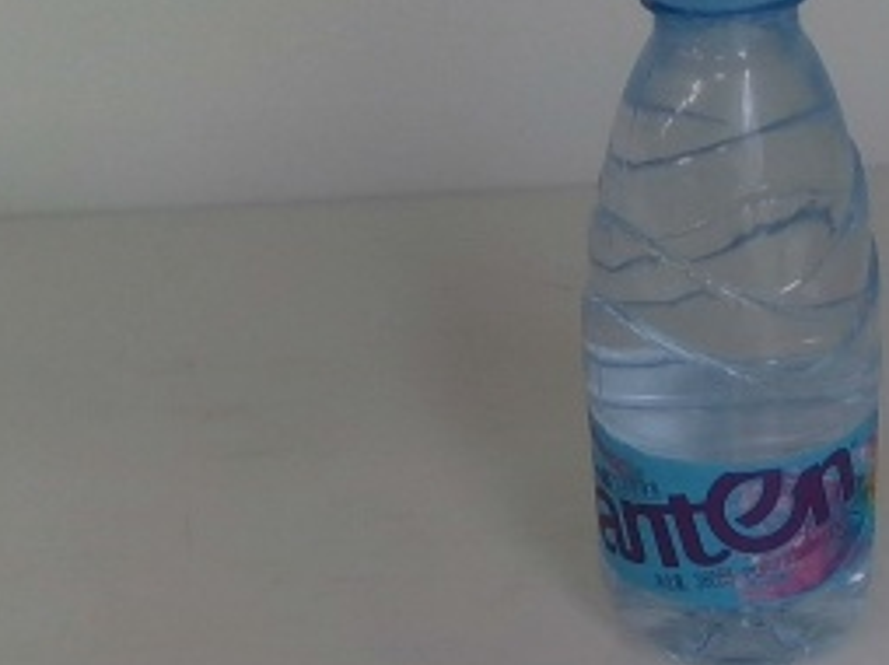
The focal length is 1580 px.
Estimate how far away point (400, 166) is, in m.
0.631
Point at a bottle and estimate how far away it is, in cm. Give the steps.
Pixel: (733, 253)
Edges: (589, 283), (876, 283)
Apparent size = 876 − 589 = 287 px
Real size ≈ 5.9 cm
Depth = focal length × real size ÷ apparent size = 1580 × 5.9 ÷ 287 = 32.5 cm
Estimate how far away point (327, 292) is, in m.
0.565
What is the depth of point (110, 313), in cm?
56.2
